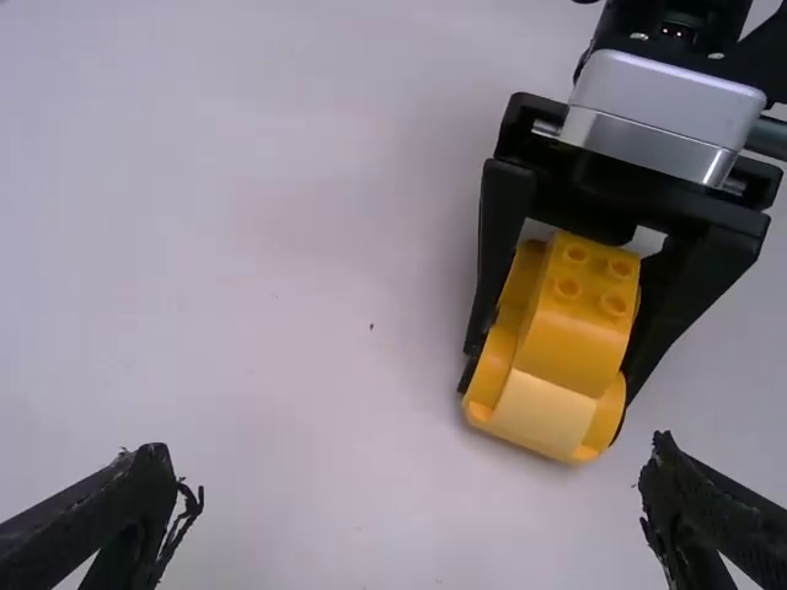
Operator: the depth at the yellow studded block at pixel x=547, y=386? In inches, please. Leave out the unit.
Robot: 6.7
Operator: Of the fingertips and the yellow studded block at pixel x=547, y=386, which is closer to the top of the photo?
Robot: the yellow studded block at pixel x=547, y=386
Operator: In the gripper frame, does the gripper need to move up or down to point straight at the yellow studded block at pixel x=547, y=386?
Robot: down
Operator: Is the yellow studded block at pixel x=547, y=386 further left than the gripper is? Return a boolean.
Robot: false
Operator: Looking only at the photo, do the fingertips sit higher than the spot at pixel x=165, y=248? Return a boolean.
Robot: false
